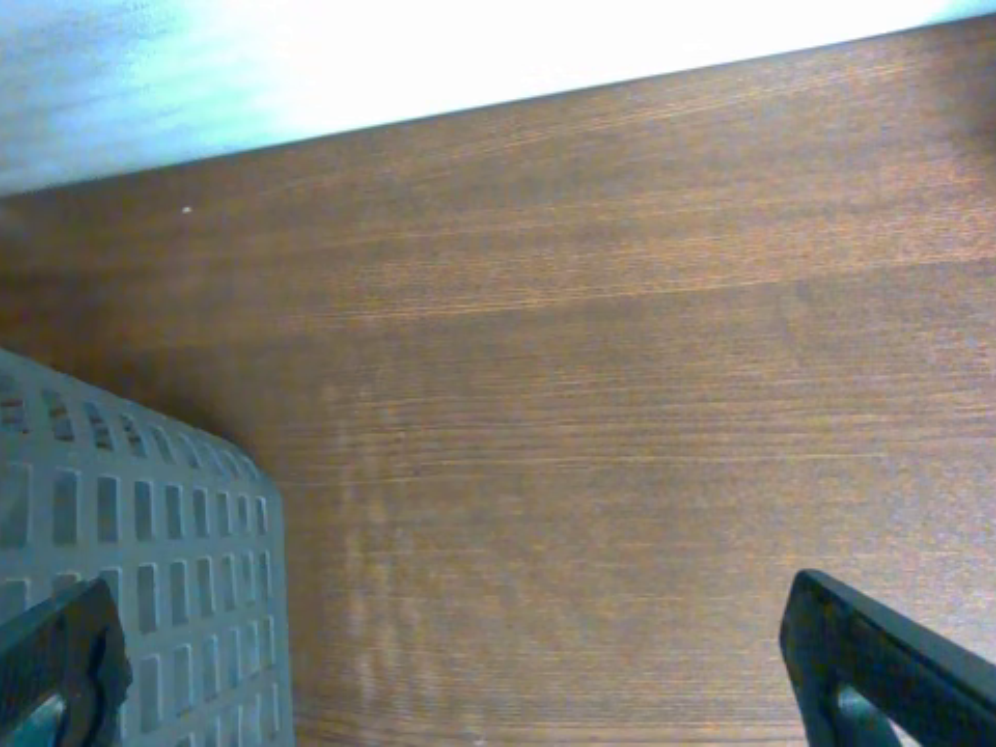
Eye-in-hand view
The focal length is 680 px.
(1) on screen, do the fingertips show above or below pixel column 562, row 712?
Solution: above
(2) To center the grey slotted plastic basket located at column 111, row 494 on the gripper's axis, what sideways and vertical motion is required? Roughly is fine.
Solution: left by 15 centimetres; down by 10 centimetres
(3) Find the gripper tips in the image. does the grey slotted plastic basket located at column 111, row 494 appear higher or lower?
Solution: higher
